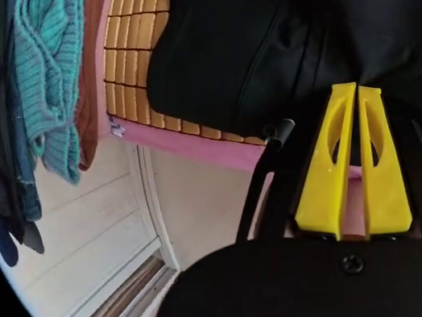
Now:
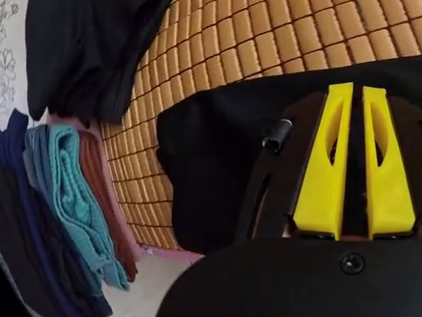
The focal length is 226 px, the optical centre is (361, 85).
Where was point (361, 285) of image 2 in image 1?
on the gripper
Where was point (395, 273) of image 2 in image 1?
on the gripper
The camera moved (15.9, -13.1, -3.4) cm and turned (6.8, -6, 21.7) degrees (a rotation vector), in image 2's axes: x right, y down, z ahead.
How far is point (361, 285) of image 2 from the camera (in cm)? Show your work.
In image 1: it moves with the camera, so can't triangulate
Depth ≈ 4.0 cm
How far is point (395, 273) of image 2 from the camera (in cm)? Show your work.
In image 1: it moves with the camera, so can't triangulate
Depth ≈ 4.3 cm
